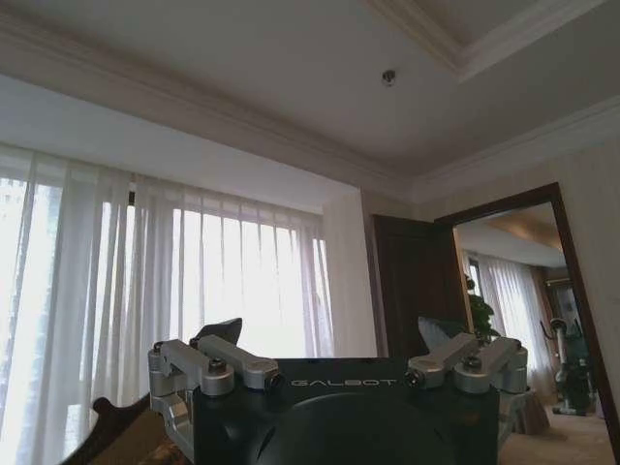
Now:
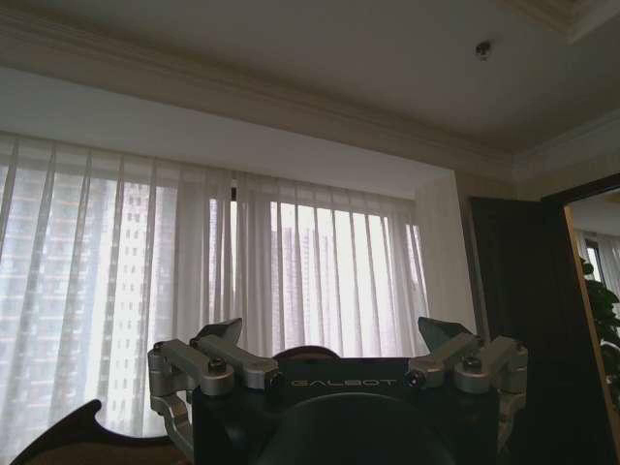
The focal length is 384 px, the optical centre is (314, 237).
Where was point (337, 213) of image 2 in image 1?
[245, 224]
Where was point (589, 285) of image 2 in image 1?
[471, 299]
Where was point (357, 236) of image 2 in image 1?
[265, 248]
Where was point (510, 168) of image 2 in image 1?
[408, 190]
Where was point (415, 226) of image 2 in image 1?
[321, 240]
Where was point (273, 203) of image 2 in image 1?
[177, 211]
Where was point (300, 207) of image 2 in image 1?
[206, 216]
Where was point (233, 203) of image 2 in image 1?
[131, 208]
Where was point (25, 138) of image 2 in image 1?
out of view
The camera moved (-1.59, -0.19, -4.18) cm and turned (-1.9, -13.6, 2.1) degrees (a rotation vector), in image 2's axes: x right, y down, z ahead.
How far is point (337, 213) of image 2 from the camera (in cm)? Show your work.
Match in image 1: (245, 224)
Lens distortion: small
With the camera's turn undone = (245, 224) rotated by (1.9, 13.6, -2.1) degrees = (336, 212)
Parallax in x = 336 - 337 = -1 px, too small to triangulate
Depth by eye ≈ 323.9 cm
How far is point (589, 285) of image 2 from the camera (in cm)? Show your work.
Match in image 1: (471, 299)
Lens distortion: small
With the camera's turn undone = (471, 299) rotated by (1.9, 13.6, -2.1) degrees = (593, 285)
Parallax in x = 593 - 589 = 4 px, too small to triangulate
Depth by eye ≈ 311.5 cm
